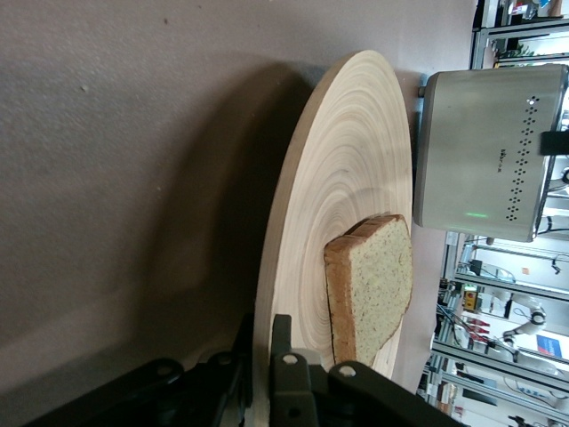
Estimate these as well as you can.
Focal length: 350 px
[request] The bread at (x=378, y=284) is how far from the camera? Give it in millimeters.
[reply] About 278 millimetres.
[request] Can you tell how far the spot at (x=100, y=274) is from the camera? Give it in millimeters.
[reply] I'd estimate 119 millimetres.
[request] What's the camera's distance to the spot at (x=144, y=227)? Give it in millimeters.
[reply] It's roughly 132 millimetres from the lens.
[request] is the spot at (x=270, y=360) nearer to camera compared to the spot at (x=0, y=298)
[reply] No
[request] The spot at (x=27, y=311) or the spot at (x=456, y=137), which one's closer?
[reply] It looks like the spot at (x=27, y=311) is nearer.
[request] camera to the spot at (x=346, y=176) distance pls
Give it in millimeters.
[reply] I'd estimate 246 millimetres.
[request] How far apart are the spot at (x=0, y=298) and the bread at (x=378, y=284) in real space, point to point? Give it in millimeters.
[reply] Around 241 millimetres, point to point.
